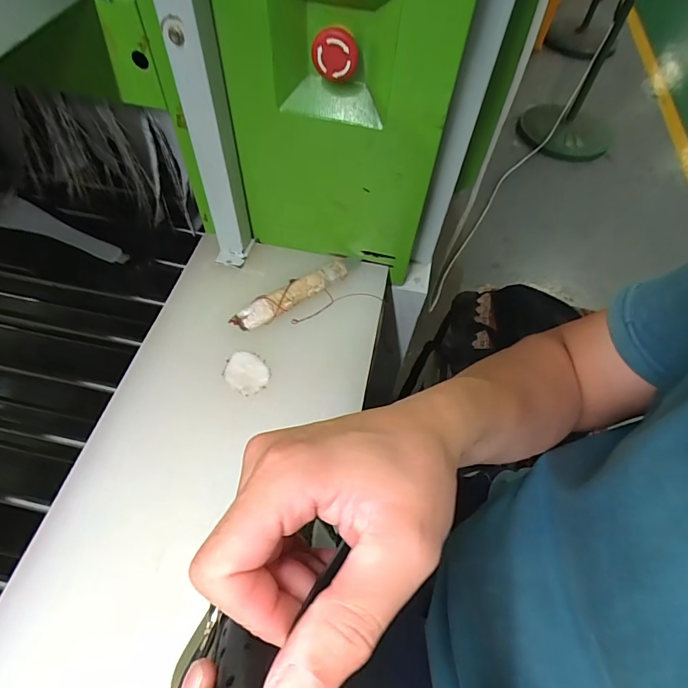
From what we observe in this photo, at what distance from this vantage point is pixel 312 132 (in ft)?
1.26

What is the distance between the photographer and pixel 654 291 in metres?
0.30

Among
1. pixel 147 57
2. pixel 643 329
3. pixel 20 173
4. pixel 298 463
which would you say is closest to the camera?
pixel 298 463

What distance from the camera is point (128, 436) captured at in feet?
1.29

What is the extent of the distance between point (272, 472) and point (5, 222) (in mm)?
544

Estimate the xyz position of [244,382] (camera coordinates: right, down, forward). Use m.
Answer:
(-0.099, 0.039, 0.419)

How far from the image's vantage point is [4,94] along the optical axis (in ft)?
1.46

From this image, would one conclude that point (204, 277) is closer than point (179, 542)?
No

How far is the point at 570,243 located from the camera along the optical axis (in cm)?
158.8

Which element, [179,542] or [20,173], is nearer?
[179,542]

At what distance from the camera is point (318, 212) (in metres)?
0.47

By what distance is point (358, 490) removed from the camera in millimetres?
167

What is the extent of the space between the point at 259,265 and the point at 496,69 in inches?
12.16

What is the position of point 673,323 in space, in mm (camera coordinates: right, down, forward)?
(219, -14, 280)

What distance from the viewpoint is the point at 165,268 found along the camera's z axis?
0.58 m

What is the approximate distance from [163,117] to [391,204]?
257 mm

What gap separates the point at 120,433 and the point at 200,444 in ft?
0.25

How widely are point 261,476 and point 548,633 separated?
10.11 inches

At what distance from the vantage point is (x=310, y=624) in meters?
0.14

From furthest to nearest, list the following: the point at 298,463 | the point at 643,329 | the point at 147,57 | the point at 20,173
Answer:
the point at 20,173 > the point at 147,57 > the point at 643,329 > the point at 298,463

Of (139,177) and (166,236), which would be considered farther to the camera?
(166,236)

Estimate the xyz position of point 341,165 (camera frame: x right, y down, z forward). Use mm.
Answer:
(-2, -175, 413)

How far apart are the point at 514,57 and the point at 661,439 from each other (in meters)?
0.37
